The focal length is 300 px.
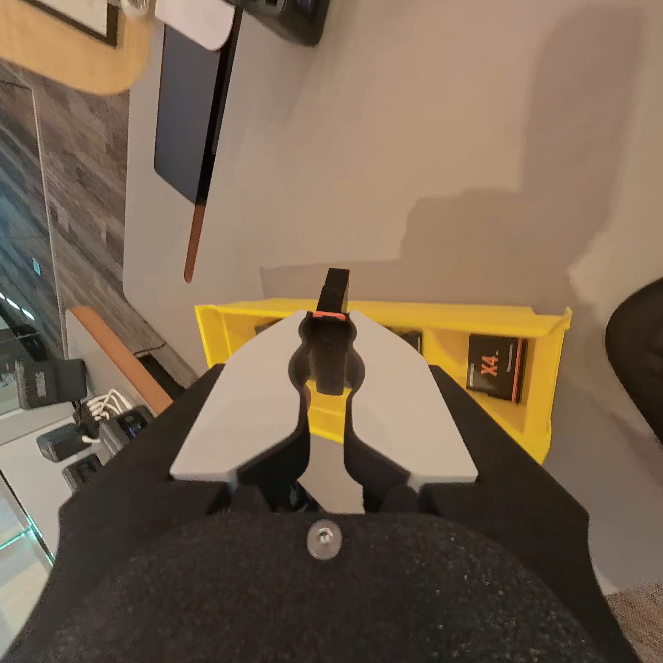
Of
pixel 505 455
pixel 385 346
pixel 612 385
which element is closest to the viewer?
pixel 505 455

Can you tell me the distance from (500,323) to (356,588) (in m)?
0.152

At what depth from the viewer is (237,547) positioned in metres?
0.047

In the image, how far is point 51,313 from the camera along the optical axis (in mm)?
2977

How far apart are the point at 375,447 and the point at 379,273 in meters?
0.236

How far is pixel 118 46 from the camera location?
0.230 m

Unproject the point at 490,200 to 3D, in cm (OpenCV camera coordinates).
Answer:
(11.9, -9.7, 22.3)

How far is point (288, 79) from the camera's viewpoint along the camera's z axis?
277 millimetres

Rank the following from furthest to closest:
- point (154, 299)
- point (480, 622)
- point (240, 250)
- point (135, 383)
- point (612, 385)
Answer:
point (154, 299)
point (135, 383)
point (240, 250)
point (612, 385)
point (480, 622)

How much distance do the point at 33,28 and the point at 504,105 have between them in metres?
0.331

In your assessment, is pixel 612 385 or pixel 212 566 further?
pixel 612 385

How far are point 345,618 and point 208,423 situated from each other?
1.93 inches

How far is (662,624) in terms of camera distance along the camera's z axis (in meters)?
0.834

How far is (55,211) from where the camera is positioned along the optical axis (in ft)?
7.209

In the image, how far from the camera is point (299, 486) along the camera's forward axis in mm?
472

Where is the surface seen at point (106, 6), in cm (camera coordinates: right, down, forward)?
(-15.9, -22.9, 21.2)

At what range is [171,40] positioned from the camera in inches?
13.11

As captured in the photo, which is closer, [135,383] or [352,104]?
[352,104]

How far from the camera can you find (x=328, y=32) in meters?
0.248

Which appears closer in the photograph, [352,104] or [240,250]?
[352,104]

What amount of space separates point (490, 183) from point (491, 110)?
0.046m

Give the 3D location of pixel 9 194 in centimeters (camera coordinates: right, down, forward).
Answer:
(-285.3, -120.8, 261.6)

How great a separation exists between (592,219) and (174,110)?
44.4 centimetres
